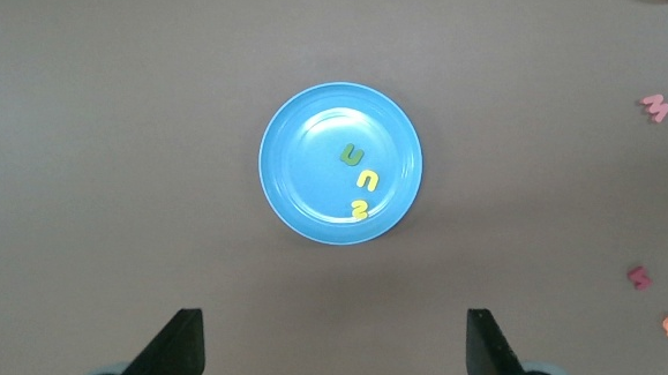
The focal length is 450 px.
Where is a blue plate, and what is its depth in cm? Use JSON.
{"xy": [339, 156], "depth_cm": 56.0}
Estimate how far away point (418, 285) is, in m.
0.57
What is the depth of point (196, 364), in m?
0.14
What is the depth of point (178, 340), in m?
0.13
